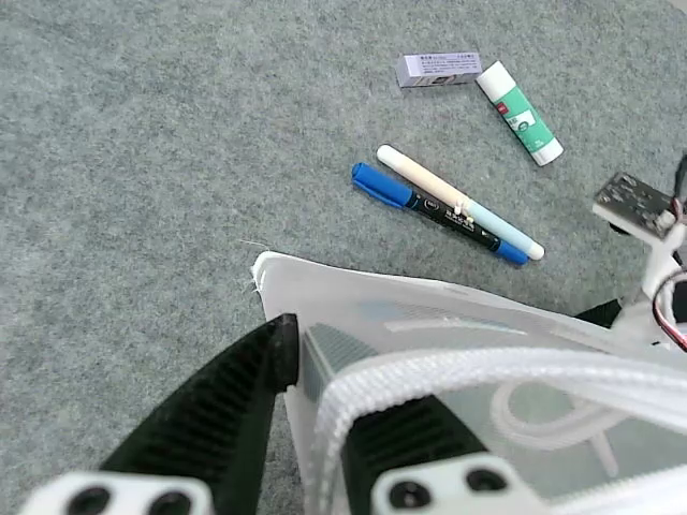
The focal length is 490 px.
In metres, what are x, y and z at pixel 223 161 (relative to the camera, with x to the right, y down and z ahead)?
(-0.058, -0.050, 0.267)

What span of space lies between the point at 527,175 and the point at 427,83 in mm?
95

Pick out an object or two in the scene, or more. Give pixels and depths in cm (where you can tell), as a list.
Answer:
- glue stick [519, 112]: 32.5 cm
- blue pen [434, 211]: 30.3 cm
- pouch [452, 354]

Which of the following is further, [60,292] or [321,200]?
[321,200]

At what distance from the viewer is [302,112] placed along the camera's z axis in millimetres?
284

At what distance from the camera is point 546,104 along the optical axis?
343 millimetres

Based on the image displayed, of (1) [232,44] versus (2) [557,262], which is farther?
(2) [557,262]

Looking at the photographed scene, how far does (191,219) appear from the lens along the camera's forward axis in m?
0.260

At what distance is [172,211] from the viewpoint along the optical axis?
0.843 feet

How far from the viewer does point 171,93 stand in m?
0.261

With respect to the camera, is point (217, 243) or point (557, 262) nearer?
point (217, 243)

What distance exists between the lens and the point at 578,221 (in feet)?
1.135

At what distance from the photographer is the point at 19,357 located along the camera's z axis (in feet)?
0.755

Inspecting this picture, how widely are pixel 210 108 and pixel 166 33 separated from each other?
0.147 feet

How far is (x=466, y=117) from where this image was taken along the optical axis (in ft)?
1.051

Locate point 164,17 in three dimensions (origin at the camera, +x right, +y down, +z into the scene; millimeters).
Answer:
(-89, -126, 262)

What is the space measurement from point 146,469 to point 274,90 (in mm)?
237

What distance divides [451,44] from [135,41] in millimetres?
194
